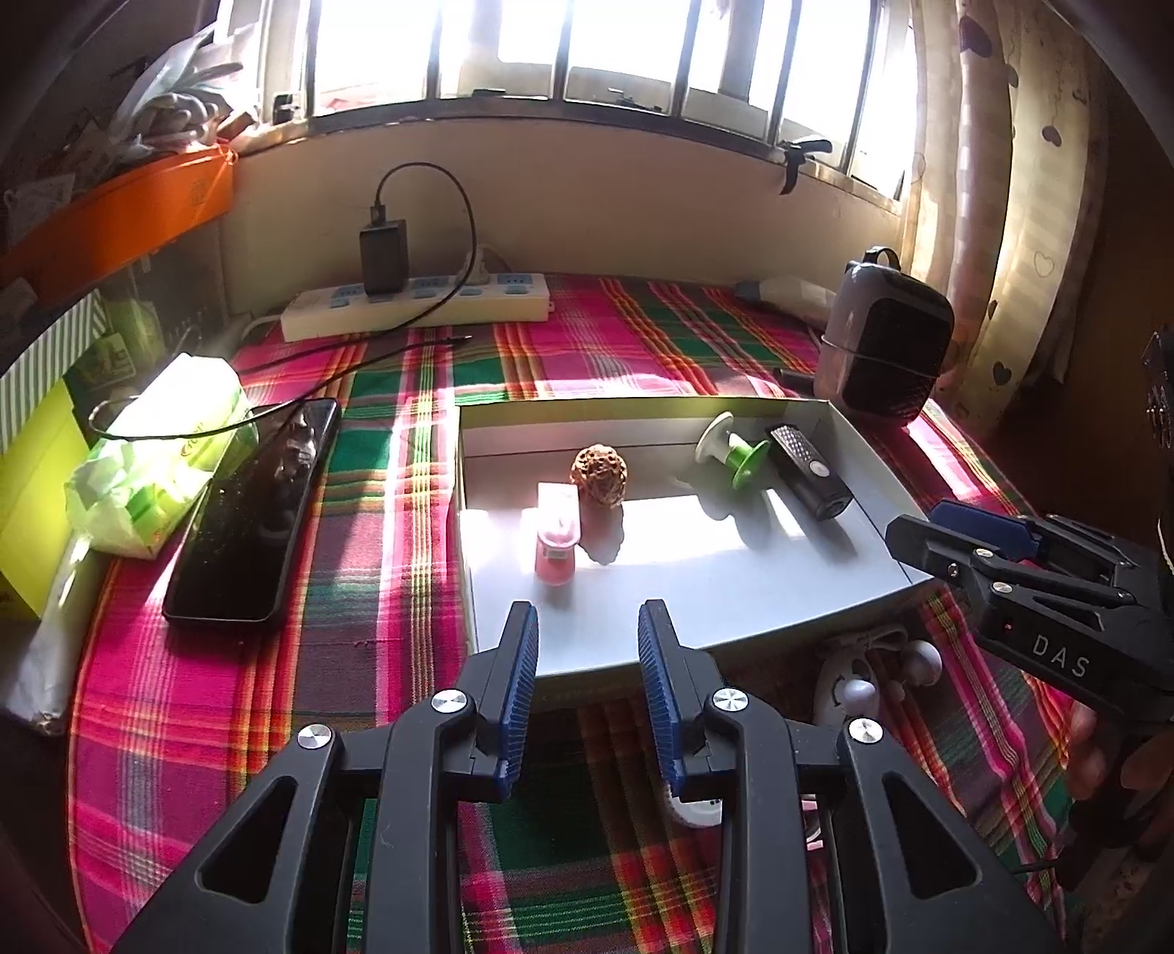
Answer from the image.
Operator: Looking through the back of a transparency of this image, is the power strip located at x=511, y=296 on the right or left of the black phone located at x=230, y=577?
Robot: Left
Operator: If a function returns true when its first argument is farther from the camera, does `check(the walnut located at x=601, y=472, the power strip located at x=511, y=296)` return true?
Robot: No
Operator: With view-space z negative in front of the camera, would the walnut located at x=601, y=472 or the power strip located at x=511, y=296 have a z of smaller magnitude? Answer the walnut located at x=601, y=472 or the power strip located at x=511, y=296.
Robot: The walnut
Operator: With x increasing rightward in the image, would sorting the list [the black phone located at x=230, y=577, the walnut located at x=601, y=472] by descending x leave it unchanged?
Robot: No
